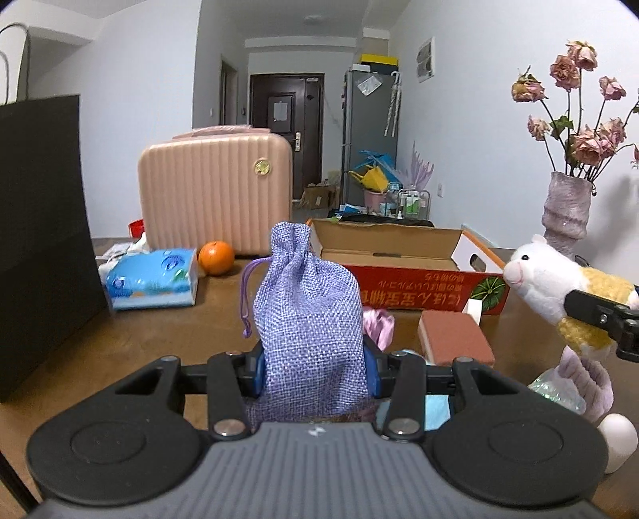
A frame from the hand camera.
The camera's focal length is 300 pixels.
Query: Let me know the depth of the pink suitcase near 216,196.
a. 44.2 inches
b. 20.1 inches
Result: b
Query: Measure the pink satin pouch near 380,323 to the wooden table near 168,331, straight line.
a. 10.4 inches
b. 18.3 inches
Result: a
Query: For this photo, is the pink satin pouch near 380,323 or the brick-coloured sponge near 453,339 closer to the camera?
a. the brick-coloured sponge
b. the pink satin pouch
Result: b
